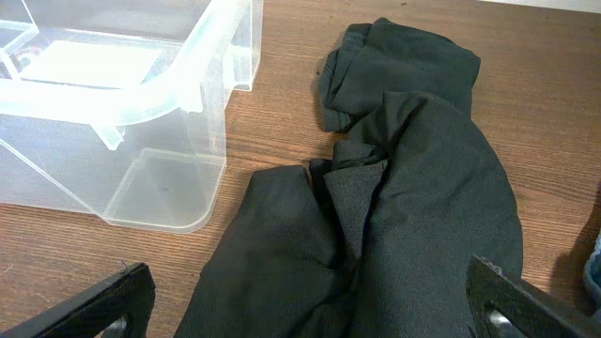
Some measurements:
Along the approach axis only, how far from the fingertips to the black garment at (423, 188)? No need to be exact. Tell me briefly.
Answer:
4 in or so.
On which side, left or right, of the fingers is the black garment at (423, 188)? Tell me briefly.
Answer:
Easy: right.
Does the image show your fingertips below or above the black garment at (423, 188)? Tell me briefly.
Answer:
In the image, the fingertips are below the black garment at (423, 188).
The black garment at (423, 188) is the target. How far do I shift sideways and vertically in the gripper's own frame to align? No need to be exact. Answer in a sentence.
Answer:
The gripper should go 3 in to the right and 1 in down.
